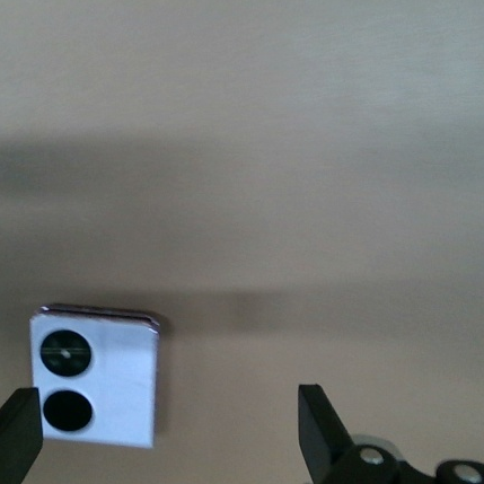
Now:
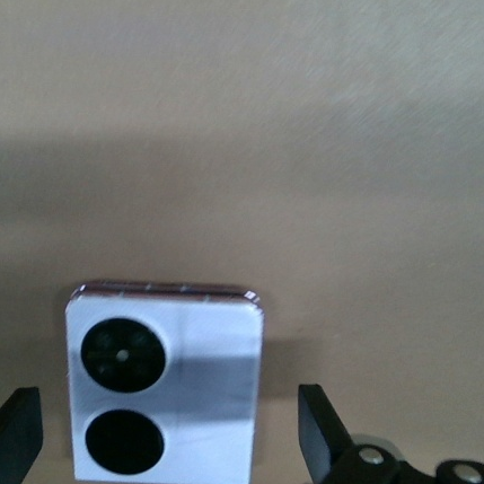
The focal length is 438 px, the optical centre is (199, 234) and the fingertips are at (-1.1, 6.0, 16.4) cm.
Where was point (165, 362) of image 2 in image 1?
[92, 359]
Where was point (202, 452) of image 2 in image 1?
[118, 420]
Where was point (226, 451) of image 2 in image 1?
[133, 420]
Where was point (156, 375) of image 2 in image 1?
[86, 367]
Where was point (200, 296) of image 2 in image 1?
[118, 318]
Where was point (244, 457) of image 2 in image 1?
[145, 425]
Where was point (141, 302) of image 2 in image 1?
[79, 320]
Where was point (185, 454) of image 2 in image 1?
[107, 420]
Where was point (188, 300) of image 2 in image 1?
[110, 320]
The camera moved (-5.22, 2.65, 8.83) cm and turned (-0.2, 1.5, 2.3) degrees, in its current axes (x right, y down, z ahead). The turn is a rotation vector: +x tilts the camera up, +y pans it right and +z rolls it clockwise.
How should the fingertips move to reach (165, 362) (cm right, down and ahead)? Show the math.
Match in image 1: (92, 359)
Lens distortion: small
With the camera's turn undone = (92, 359) rotated by (0.2, -1.5, -2.3) degrees = (85, 363)
Parallax in x = 85 - 165 = -80 px
Pixels from centre = 85 - 199 = -114 px
Depth = (focal length * move right - pixels from centre * move ahead) / parallax = (438 * (-5.22) - (-114) * 8.83) / (-80) = (-2286.36 - (-1006.62)) / (-80) = -1279.74 / (-80) = 16.0 cm
Right of the camera = (x - centre x) * depth / focal length = (165 - 199) * 16.0 / 438 = -1.2 cm
Down from the camera = (y - centre y) * depth / focal length = (362 - 234) * 16.0 / 438 = 4.7 cm
Offset = (right, down, depth) - fingertips = (-1.2, 4.7, 16.0) - (-1.1, 6.0, 16.4) = (-0.1, -1.3, -0.4) cm
Between the fingers? maybe
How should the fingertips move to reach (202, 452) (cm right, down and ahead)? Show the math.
Match in image 1: (118, 420)
Lens distortion: small
With the camera's turn undone = (118, 420) rotated by (0.2, -1.5, -2.3) degrees = (114, 422)
Parallax in x = 114 - 202 = -88 px
Pixels from centre = 114 - 199 = -85 px
Depth = (focal length * move right - pixels from centre * move ahead) / parallax = (438 * (-5.22) - (-85) * 8.83) / (-88) = (-2286.36 - (-750.55)) / (-88) = -1535.81 / (-88) = 17.5 cm
Right of the camera = (x - centre x) * depth / focal length = (202 - 199) * 17.5 / 438 = 0.1 cm
Down from the camera = (y - centre y) * depth / focal length = (452 - 234) * 17.5 / 438 = 8.7 cm
Offset = (right, down, depth) - fingertips = (0.1, 8.7, 17.5) - (-1.1, 6.0, 16.4) = (1.2, 2.7, 1.1) cm
Between the fingers? no
